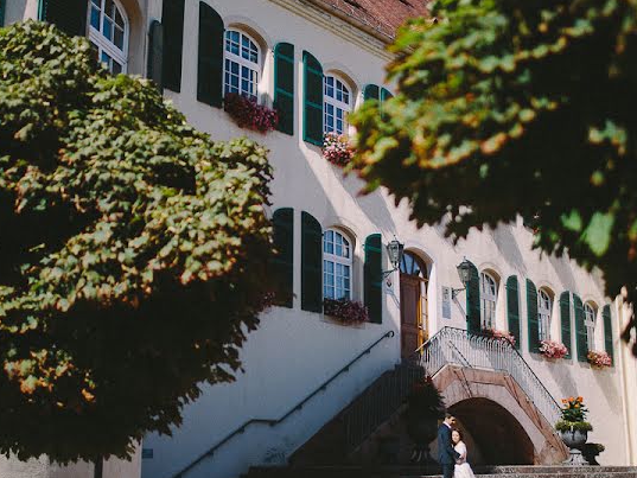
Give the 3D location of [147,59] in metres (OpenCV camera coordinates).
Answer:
(-2.19, -2.30, 12.20)

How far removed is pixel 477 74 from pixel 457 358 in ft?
51.0

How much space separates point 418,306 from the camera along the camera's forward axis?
64.7 ft

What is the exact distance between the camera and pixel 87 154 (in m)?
6.17

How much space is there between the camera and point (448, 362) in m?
18.8

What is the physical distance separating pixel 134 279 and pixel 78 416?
3.60ft

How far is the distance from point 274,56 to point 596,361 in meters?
13.1

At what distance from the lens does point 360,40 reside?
19301mm

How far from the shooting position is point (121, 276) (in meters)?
5.77

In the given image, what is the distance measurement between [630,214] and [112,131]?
3.60 metres

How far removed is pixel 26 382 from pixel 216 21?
11100mm

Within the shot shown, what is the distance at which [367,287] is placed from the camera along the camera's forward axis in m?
18.0

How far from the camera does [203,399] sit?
14471 millimetres

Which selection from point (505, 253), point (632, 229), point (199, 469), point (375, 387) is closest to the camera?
point (632, 229)

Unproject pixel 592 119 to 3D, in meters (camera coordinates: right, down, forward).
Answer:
(1.07, -0.47, 3.79)

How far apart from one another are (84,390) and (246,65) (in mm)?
11595

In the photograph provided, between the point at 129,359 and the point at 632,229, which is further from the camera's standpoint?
the point at 129,359

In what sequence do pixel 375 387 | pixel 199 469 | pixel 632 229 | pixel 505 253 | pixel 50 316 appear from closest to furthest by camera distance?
pixel 632 229 < pixel 50 316 < pixel 199 469 < pixel 375 387 < pixel 505 253

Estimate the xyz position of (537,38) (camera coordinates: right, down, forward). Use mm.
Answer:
(887, -811, 3892)

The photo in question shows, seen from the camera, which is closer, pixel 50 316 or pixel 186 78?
pixel 50 316

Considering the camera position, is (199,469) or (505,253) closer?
(199,469)

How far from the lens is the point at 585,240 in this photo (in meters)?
4.15

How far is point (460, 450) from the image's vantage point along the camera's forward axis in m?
13.3
